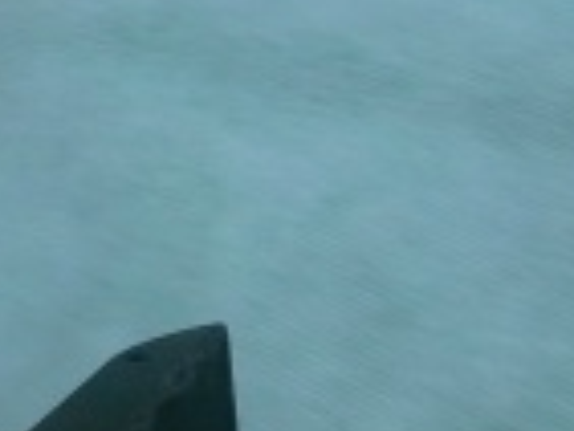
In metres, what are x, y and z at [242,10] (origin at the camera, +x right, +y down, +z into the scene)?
(-0.008, -0.042, 0.197)

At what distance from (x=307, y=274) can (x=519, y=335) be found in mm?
38

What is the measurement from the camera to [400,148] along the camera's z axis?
16.4 cm

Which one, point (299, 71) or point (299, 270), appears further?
point (299, 71)

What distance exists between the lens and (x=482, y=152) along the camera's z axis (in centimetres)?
15.8

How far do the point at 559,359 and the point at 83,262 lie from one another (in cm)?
8.7

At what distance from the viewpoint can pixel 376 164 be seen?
0.163 meters

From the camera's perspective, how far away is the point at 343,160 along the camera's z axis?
6.54 inches

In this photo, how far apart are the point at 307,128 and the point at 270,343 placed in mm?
45

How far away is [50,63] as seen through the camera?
0.204 meters

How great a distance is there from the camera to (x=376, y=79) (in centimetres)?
17.5

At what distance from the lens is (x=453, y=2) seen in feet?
0.594

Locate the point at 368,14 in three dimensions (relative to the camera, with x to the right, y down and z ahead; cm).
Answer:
(1.7, -4.1, 18.6)

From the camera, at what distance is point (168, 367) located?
0.084 meters

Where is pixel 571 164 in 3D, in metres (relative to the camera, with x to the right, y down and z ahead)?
(0.050, -0.009, 0.151)

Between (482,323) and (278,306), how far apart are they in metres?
0.035

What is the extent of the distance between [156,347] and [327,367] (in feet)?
0.189

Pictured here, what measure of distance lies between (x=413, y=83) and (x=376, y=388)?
0.063m

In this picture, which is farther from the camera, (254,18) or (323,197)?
(254,18)

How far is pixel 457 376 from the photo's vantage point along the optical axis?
0.442ft

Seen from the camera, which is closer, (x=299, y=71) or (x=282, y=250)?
(x=282, y=250)
